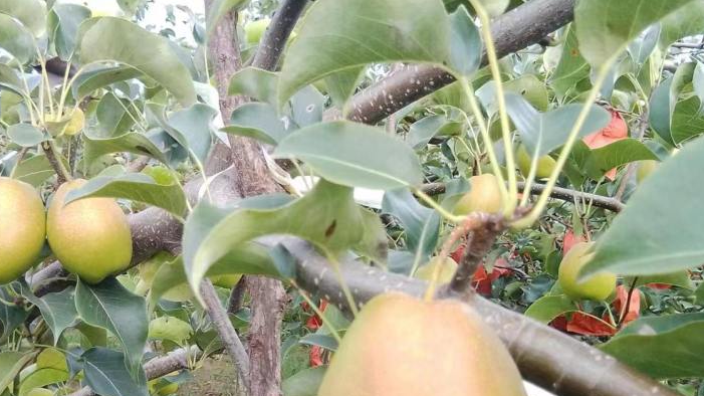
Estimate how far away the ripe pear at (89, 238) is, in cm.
61.4
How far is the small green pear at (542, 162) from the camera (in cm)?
96.2
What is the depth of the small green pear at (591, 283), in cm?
74.0
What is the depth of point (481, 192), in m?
0.782
